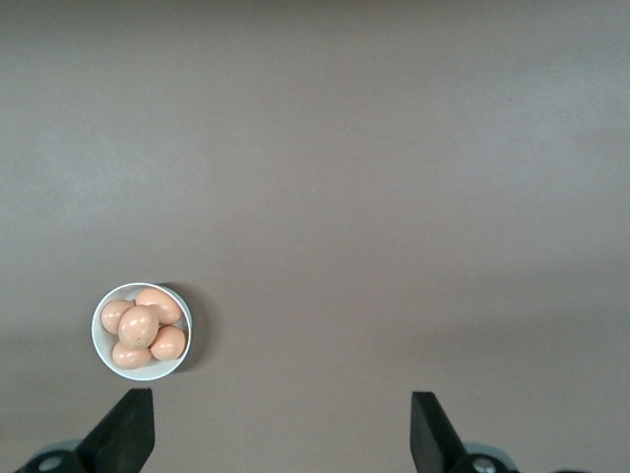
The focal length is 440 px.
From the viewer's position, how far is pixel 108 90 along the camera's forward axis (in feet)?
1.794

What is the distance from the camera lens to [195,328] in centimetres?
56.8

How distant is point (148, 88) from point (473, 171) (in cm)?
41.6

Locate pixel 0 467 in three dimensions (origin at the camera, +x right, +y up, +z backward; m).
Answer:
(-0.422, -0.310, -0.583)

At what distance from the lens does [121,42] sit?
1.779 ft

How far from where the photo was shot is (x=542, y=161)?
0.547 meters

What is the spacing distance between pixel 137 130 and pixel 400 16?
353mm

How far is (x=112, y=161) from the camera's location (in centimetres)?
55.3

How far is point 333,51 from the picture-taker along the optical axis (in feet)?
1.773

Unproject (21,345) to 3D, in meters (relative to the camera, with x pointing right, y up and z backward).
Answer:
(-0.385, -0.144, -0.571)

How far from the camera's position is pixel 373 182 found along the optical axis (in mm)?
552

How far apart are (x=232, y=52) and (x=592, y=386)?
2.054 ft

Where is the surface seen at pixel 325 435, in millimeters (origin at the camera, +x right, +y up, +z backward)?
(14, -263, -576)

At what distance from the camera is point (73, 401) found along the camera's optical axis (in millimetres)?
576

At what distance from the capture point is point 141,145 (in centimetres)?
55.1

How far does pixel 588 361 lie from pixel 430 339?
209mm

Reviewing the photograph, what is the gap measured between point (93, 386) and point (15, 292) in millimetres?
160

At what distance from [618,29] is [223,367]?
0.647 meters

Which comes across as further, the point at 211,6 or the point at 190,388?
the point at 190,388
